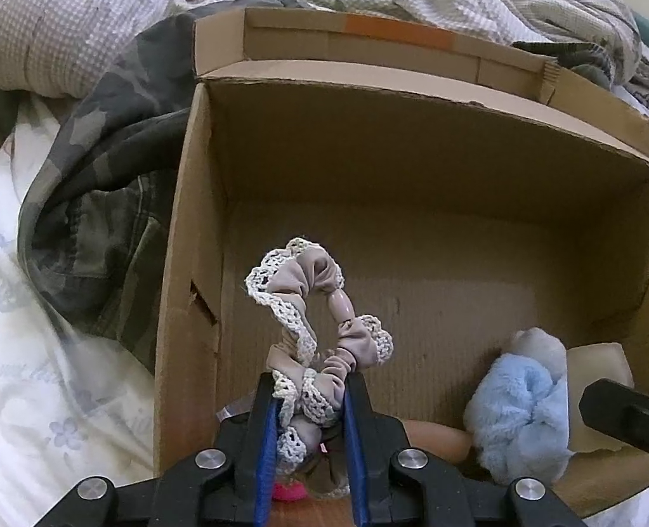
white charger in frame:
NO
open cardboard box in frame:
YES
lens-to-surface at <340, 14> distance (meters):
0.286
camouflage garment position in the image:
<94, 205>
